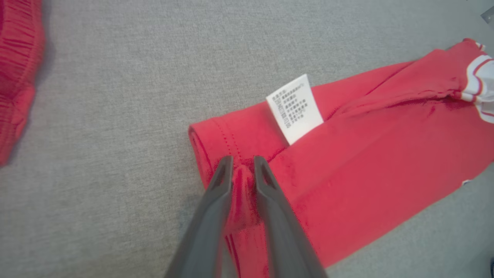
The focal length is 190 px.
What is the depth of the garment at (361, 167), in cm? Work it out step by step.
True size: about 11.9 cm
Edges: (335, 82), (383, 234)
Apparent size = sqrt((383 - 335)^2 + (234 - 82)^2) = 159 px
Depth = focal length * true size / apparent size = 190 * 11.9 / 159 = 14.2 cm
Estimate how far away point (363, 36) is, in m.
0.207
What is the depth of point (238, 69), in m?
0.149
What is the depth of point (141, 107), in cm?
12.2
